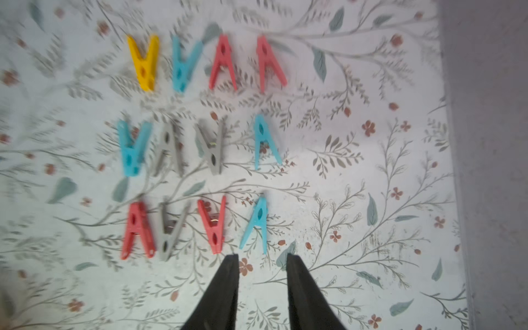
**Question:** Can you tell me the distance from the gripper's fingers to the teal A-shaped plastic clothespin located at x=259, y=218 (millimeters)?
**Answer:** 110mm

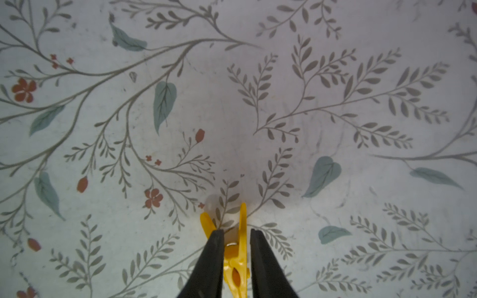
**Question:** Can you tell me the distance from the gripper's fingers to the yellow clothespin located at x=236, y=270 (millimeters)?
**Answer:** 24mm

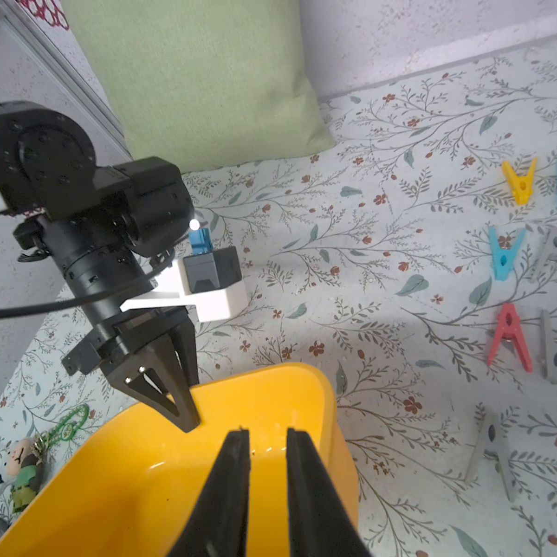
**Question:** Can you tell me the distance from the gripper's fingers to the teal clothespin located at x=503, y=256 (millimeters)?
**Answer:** 317mm

